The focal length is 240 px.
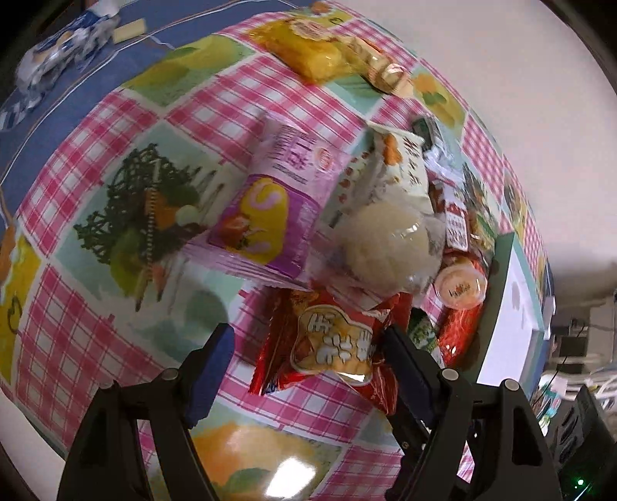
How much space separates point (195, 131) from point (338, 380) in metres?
0.196

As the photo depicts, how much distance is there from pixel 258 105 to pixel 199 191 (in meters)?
0.085

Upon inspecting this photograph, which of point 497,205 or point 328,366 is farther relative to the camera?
point 497,205

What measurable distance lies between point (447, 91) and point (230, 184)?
39.4 cm

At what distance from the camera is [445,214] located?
176 millimetres

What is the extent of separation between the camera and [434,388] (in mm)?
64

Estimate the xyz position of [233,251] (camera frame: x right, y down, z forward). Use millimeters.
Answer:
(-33, -6, 103)

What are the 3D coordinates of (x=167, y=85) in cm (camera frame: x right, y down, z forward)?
(-11.0, -14.0, 12.1)

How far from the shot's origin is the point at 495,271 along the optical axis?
22.7 centimetres

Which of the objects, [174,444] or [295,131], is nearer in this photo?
[174,444]

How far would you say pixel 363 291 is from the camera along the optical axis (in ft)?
0.530

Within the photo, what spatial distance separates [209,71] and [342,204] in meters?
0.161

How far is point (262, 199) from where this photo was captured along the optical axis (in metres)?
0.105

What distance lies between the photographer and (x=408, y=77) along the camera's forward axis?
0.176 m

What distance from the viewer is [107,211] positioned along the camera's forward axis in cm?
10.2

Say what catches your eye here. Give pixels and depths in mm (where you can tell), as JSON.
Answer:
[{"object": "purple cake pack", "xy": [270, 208], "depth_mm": 106}, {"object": "red snack bag", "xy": [332, 347], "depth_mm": 97}, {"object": "checked tablecloth", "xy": [96, 339]}]

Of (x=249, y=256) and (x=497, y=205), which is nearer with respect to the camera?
(x=249, y=256)

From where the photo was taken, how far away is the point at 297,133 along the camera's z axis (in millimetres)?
120
